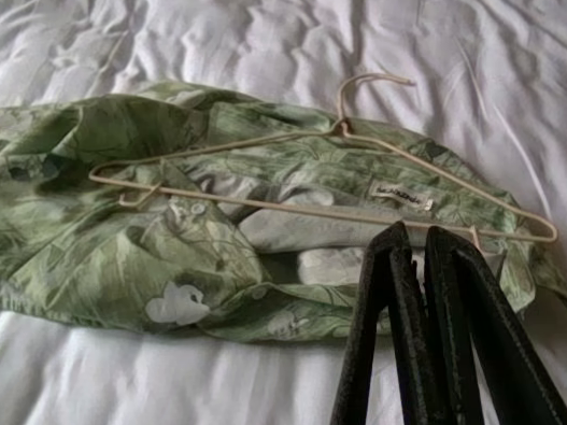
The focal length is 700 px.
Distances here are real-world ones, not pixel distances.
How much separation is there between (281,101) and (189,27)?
0.537ft

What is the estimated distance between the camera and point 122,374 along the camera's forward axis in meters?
0.55

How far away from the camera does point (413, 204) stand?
609mm

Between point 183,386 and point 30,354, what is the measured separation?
129 mm

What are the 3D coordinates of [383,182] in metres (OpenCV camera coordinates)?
(0.092, -0.027, 0.621)

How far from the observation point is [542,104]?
2.290 feet

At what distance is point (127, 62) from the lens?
0.78 m

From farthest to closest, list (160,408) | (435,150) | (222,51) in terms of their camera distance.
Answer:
(222,51), (435,150), (160,408)

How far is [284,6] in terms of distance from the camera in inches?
32.38

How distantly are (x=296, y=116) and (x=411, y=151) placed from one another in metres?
0.12

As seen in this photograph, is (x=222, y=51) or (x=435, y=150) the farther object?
(x=222, y=51)

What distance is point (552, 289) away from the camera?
1.719 ft

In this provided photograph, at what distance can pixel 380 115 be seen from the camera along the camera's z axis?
0.70 m

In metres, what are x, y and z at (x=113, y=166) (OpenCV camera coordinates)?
(-0.151, -0.040, 0.650)

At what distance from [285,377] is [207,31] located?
433 mm

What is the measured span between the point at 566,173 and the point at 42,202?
47.4cm

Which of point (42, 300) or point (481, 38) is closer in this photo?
point (42, 300)

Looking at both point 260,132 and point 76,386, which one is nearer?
point 76,386

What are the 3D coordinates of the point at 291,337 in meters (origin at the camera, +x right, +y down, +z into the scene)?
(0.007, 0.098, 0.537)

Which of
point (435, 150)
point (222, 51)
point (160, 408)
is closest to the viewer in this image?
point (160, 408)

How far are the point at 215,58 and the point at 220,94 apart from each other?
0.284ft

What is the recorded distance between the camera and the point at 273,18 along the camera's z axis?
809mm

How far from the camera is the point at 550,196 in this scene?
24.44 inches
